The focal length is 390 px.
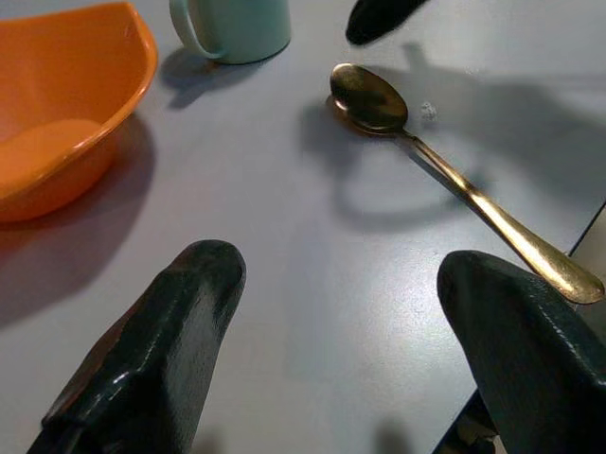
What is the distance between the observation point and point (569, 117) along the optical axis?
22.0 centimetres

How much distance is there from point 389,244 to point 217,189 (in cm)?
9.7

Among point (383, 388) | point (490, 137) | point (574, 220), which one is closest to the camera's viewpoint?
point (383, 388)

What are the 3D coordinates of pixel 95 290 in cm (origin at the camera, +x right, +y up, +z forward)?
(-9.9, -3.0, 17.8)

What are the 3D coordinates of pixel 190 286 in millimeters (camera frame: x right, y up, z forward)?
(-22, -11, 73)

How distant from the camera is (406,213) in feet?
0.623

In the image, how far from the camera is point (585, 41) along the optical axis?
10.42 inches

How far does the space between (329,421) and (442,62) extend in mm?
237

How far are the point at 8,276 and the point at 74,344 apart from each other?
59 mm

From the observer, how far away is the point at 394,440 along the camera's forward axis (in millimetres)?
132

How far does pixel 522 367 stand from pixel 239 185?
16.8 cm

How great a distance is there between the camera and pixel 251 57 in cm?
28.6

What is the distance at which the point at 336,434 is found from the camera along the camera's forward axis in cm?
13.4

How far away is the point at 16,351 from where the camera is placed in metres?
0.163

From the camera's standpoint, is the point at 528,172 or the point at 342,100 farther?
the point at 342,100

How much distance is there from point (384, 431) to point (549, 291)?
8.9 cm

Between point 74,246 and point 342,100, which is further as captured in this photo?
point 342,100

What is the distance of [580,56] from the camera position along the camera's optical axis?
0.255 m

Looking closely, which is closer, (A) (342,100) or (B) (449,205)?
(B) (449,205)

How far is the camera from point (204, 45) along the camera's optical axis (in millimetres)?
281

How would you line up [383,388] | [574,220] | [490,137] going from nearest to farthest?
1. [383,388]
2. [574,220]
3. [490,137]

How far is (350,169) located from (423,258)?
0.064m

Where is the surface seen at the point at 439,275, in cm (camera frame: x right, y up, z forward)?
(3.5, -1.3, 10.2)
